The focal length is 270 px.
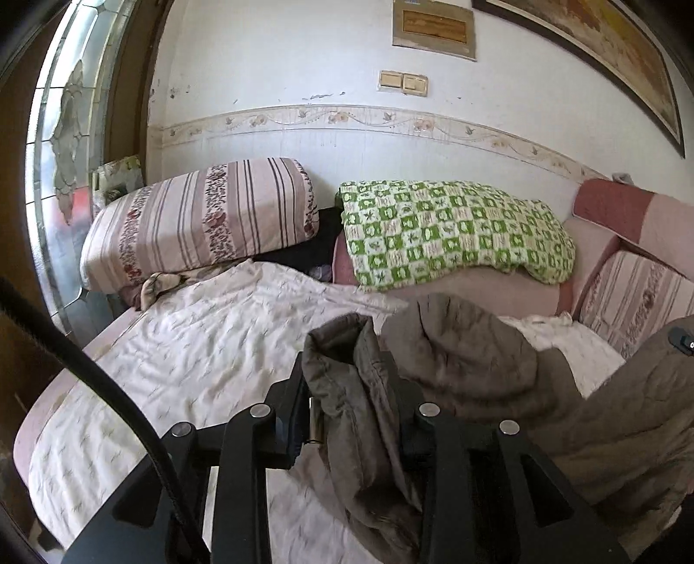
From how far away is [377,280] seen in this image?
2.112ft

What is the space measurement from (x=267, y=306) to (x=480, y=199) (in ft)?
1.99

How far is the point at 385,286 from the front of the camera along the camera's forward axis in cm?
64.9

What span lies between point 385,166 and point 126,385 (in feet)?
3.08

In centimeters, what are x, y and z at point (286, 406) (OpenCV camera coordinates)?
(-2.0, 3.9, 8.2)

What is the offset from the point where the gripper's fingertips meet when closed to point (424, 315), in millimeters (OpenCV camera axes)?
(135, 8, 307)

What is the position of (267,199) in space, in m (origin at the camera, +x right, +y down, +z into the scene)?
(-0.197, -0.229, 0.633)

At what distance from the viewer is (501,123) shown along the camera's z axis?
0.72 m

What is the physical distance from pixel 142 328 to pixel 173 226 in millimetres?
273

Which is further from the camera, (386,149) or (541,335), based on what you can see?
(386,149)

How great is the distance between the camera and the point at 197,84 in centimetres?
72.4

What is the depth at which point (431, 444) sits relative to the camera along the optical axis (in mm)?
65

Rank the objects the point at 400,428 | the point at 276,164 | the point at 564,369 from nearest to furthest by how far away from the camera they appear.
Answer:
the point at 400,428 < the point at 564,369 < the point at 276,164

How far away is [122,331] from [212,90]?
0.94m

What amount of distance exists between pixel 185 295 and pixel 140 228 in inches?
9.49

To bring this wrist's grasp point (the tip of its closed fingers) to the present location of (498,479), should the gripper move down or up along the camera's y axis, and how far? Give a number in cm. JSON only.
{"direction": "down", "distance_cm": 1.7}

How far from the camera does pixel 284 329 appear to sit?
55.1 centimetres

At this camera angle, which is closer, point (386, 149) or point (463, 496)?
point (463, 496)

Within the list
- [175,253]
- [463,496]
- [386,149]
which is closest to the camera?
[463,496]

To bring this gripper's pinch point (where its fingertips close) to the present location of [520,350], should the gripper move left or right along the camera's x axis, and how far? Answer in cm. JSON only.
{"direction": "right", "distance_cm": 29.8}

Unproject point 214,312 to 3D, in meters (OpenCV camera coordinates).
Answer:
(-0.303, 0.051, 0.568)

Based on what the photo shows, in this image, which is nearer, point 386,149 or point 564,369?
point 564,369

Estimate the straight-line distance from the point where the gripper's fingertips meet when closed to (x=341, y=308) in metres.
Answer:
0.52

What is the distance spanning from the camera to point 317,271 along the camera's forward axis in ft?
2.50

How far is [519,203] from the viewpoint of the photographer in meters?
0.64

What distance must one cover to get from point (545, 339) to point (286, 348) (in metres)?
0.67

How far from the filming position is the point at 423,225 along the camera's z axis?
61.9 cm
